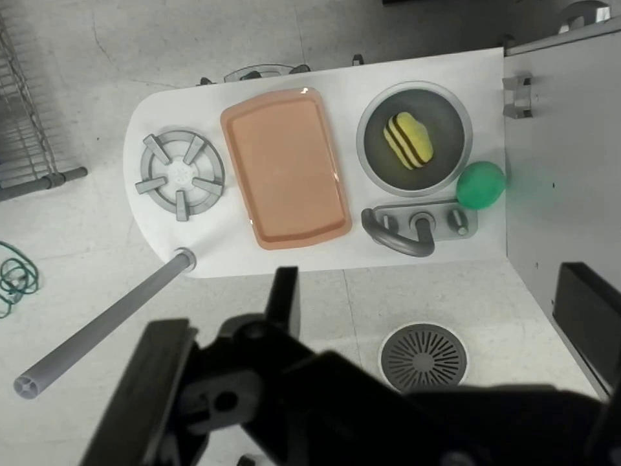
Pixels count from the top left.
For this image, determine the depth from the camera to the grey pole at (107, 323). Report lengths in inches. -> The depth is 23.1 inches.
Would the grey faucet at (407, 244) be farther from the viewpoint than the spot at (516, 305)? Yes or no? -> No.
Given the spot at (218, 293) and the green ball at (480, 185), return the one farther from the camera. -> The spot at (218, 293) lies farther out.
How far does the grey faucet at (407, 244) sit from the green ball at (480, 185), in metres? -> About 0.156 metres, straight-line.
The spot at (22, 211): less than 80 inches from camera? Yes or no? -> Yes.
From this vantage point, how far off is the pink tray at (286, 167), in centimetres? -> That's 70.5 centimetres.
